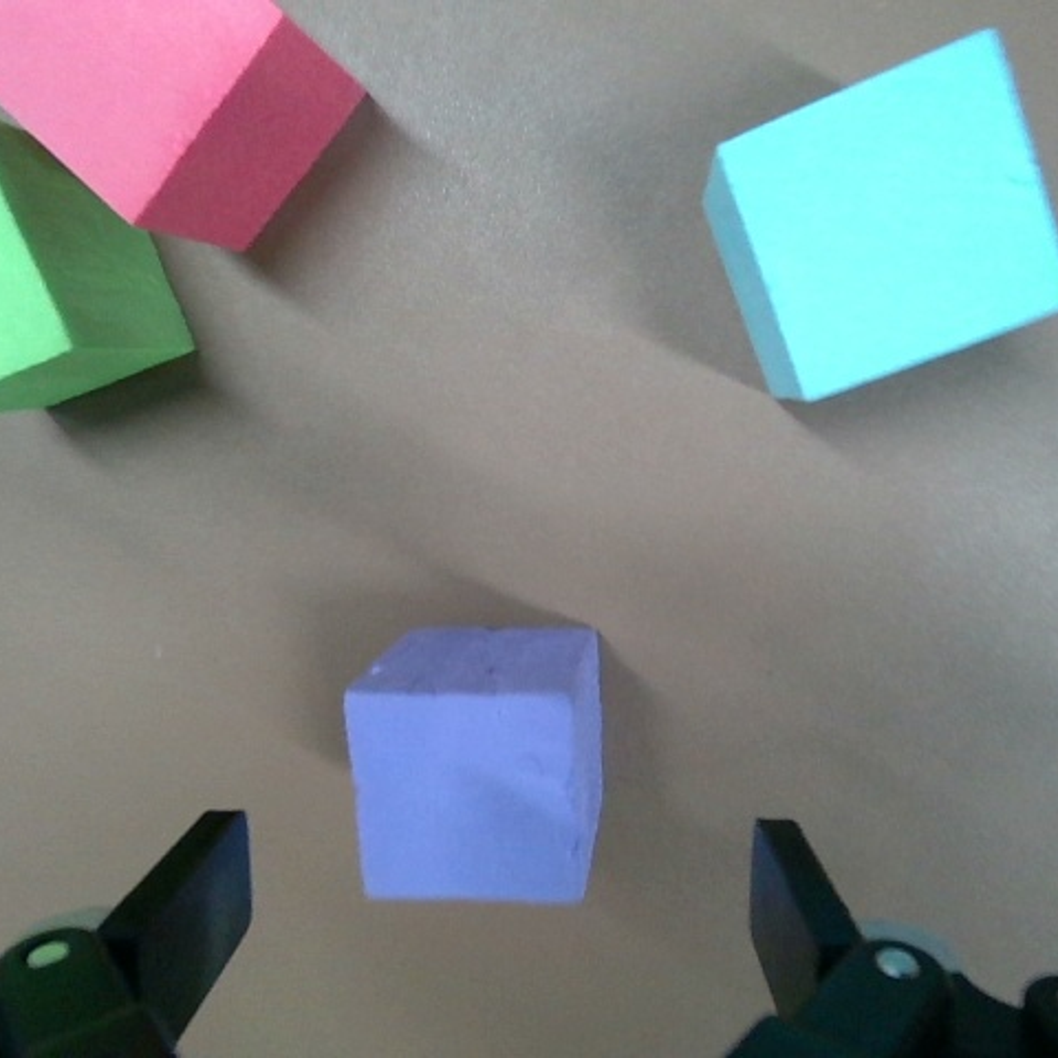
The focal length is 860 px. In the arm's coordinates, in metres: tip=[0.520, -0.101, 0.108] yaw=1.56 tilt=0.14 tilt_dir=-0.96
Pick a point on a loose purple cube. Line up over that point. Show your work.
Loose purple cube: pixel (474, 761)
Spot straight below the gripper: (538, 748)
Offset right in the picture: about -0.017 m
Offset up in the picture: about -0.004 m
Picture right, in the arm's axes = (cos(yaw), sin(yaw)) = (cos(1.56), sin(1.56)) = (0.011, 1.000)
Picture up, in the arm's axes = (-sin(yaw), cos(yaw)) = (-1.000, 0.011)
Move = offset right * picture right + offset up * picture up = -0.017 * (0.011, 1.000) + (-0.004) * (-1.000, 0.011) = (0.004, -0.017) m
New position = tip + move = (0.520, -0.101) + (0.004, -0.017) = (0.524, -0.118) m
Distance to move = sqrt(0.004^2 + (-0.017)^2) = 0.017 m
Already lined up (within 0.02 m)? 0.017 < 0.02, so yes
